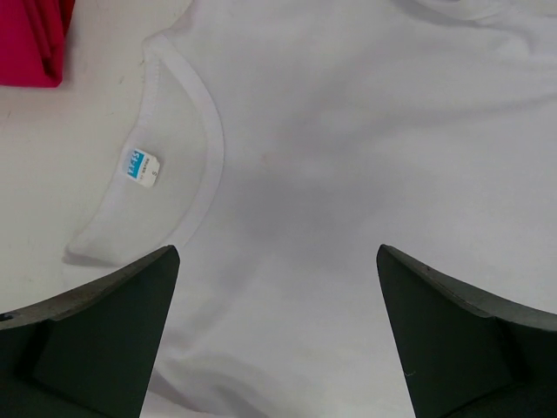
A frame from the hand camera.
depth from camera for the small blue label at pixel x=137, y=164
About 277mm.

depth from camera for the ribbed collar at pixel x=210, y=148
About 266mm.

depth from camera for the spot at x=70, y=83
About 288mm.

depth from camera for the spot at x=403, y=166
About 241mm.

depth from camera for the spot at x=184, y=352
About 270mm.

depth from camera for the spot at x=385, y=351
About 243mm.

